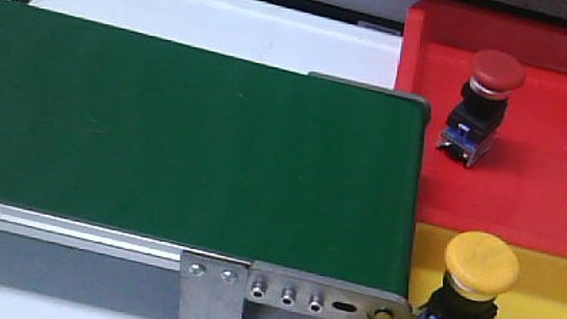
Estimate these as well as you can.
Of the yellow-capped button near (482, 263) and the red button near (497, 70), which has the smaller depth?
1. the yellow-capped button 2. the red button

1

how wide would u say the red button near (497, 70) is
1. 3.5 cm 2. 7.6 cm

1

